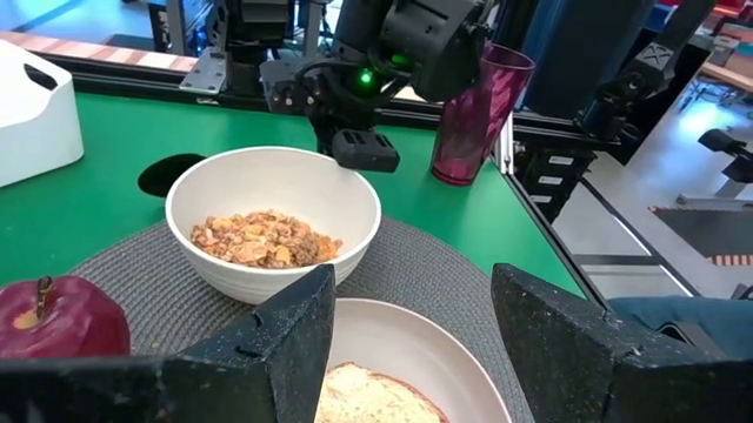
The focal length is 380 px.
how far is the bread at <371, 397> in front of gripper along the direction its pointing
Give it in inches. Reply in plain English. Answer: Along the gripper's pointing direction, the bread at <371, 397> lies ahead of the fingertips by 3.3 inches.
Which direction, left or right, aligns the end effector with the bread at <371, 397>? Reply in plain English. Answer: Relative to my fingers, the bread at <371, 397> is on my left.
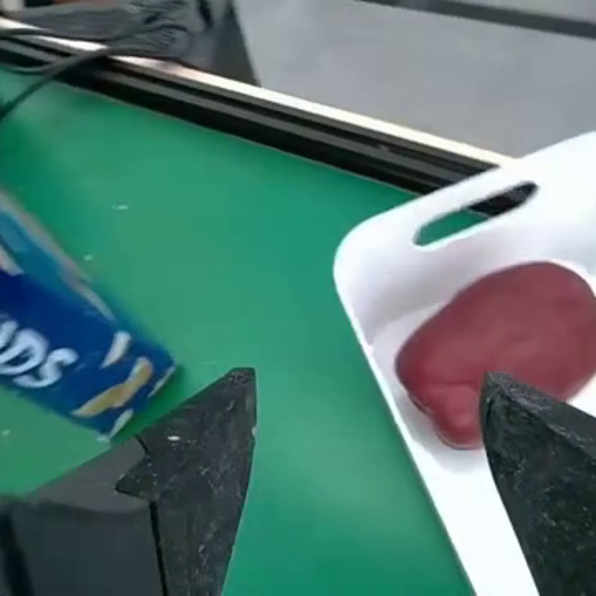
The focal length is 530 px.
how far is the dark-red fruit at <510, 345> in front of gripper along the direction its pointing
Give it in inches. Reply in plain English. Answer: Along the gripper's pointing direction, the dark-red fruit at <510, 345> lies ahead of the fingertips by 3.9 inches.
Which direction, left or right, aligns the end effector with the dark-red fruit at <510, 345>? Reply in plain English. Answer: Relative to my fingers, the dark-red fruit at <510, 345> is on my right.
